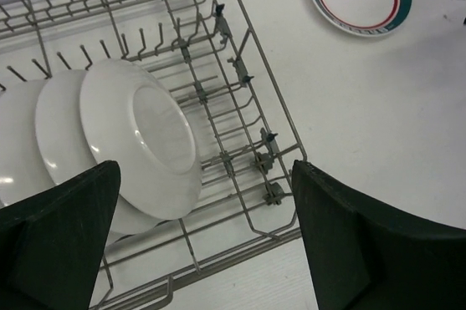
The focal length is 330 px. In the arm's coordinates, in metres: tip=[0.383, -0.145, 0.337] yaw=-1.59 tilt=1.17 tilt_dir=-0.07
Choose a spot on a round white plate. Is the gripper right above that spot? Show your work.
Round white plate: pixel (18, 175)
Where the gripper would land: (186, 200)
Offset right in the picture ≈ -0.148 m
Offset up in the picture ≈ 0.014 m
Picture right, in the arm's axes = (cos(yaw), sin(yaw)) = (cos(-1.59), sin(-1.59)) = (-0.019, -1.000)
Picture up, in the arm's axes = (-sin(yaw), cos(yaw)) = (1.000, -0.019)
Move = offset right * picture right + offset up * picture up = -0.148 * (-0.019, -1.000) + 0.014 * (1.000, -0.019) = (0.017, 0.148) m
Goal = tip + move = (0.383, -0.145) + (0.017, 0.148) = (0.400, 0.003) m
Length of the move = sqrt(0.017^2 + 0.148^2) = 0.149 m
Lined up (within 0.02 m)? 0.149 >= 0.02, so no
